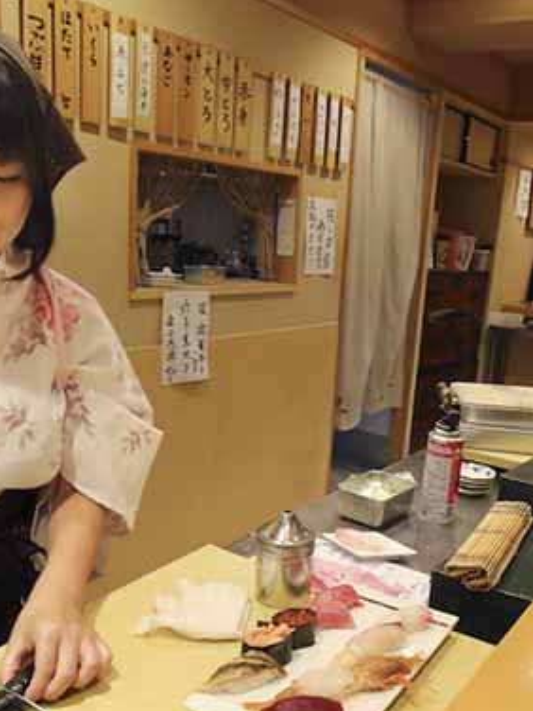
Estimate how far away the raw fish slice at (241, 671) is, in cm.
82.8
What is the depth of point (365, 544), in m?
1.301
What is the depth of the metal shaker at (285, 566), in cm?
102.8
